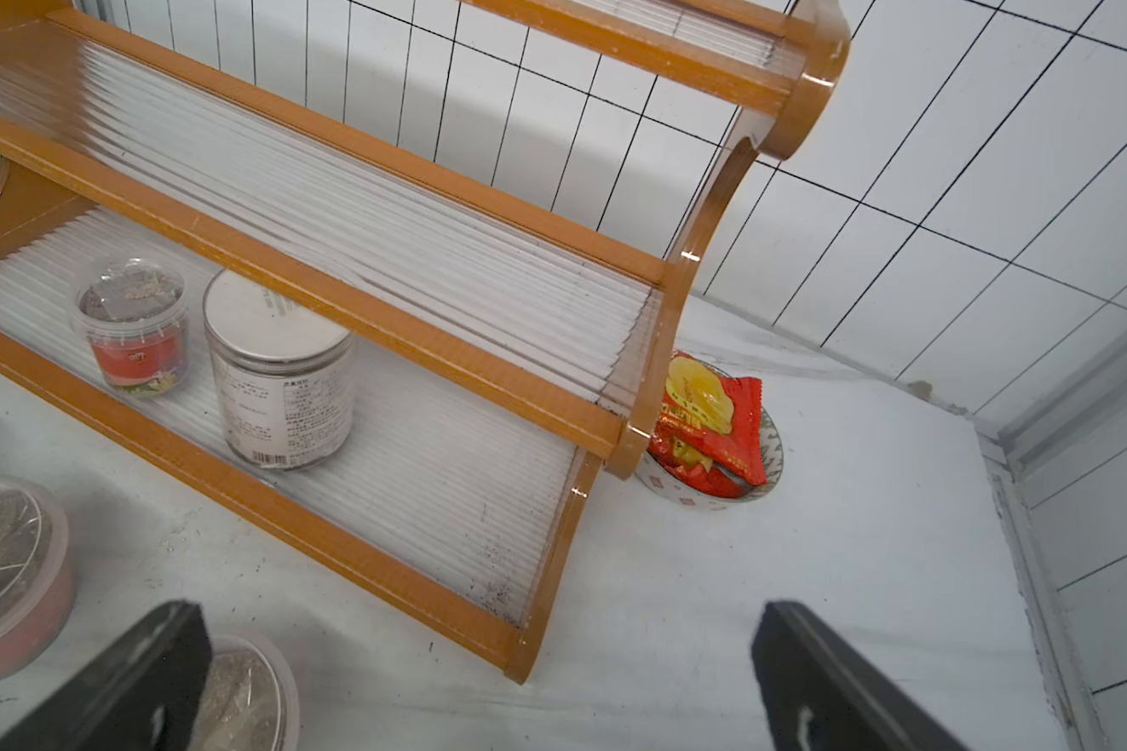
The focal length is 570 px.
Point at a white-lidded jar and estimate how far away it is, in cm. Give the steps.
Location: (278, 350)
Edge pixels: (213, 369), (352, 369)
Apparent span = 352 − 213 = 139 px
Physical span ≈ 7.4 cm
Distance = focal length × physical span / apparent span = 570 × 7.4 / 139 = 30.3 cm
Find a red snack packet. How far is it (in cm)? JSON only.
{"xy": [710, 406], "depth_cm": 41.4}
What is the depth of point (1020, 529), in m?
0.516
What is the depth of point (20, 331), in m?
0.412
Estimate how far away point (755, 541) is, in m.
0.416
